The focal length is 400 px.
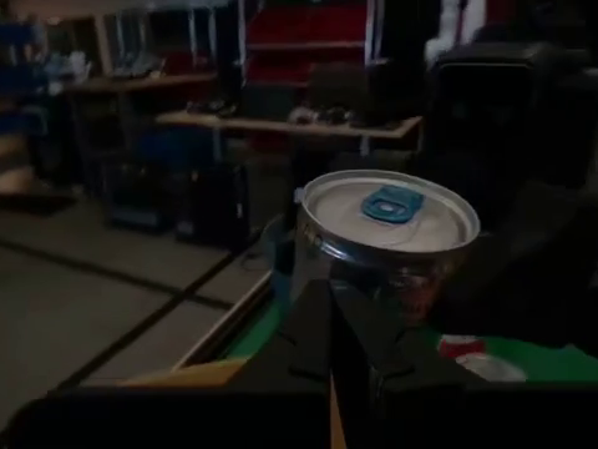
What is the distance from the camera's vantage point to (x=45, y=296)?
2.15 meters

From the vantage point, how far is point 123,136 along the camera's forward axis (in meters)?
3.33

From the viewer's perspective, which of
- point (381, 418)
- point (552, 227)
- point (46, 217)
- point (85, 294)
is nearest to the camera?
point (381, 418)

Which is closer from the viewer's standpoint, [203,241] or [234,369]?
[234,369]

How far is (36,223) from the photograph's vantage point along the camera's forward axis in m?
3.05

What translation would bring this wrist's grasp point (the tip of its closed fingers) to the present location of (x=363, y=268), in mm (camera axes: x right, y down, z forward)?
(11, -7, 7)

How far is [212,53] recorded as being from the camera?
4.05 m

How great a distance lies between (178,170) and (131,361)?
4.418ft

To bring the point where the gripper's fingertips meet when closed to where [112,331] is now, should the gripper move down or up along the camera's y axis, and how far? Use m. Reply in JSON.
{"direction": "down", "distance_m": 0.486}

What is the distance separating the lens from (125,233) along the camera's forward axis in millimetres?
2904

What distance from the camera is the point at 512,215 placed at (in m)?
0.14

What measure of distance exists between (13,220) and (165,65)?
1.88m

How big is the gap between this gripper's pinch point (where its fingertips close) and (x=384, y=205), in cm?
4.2

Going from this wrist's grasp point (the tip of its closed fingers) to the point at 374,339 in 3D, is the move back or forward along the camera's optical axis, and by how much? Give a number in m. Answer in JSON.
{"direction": "back", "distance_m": 0.039}

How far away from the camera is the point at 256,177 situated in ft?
11.90

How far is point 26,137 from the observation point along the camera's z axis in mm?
3647

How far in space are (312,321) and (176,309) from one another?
2.10 meters

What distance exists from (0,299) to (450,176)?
8.489ft

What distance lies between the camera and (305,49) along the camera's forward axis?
3.52 metres

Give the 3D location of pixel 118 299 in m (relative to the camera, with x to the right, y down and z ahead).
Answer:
(-0.963, 0.403, 2.124)

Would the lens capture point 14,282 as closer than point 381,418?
No

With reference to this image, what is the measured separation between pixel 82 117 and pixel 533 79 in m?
3.87

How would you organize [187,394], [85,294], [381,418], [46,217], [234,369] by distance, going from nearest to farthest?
[187,394] < [381,418] < [234,369] < [85,294] < [46,217]

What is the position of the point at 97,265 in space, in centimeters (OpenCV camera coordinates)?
(-125.3, 25.2, 246.8)

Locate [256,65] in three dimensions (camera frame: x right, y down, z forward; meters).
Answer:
(-0.393, -1.447, 3.672)

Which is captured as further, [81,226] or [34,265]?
[81,226]

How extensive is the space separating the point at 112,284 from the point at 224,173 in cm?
93.1
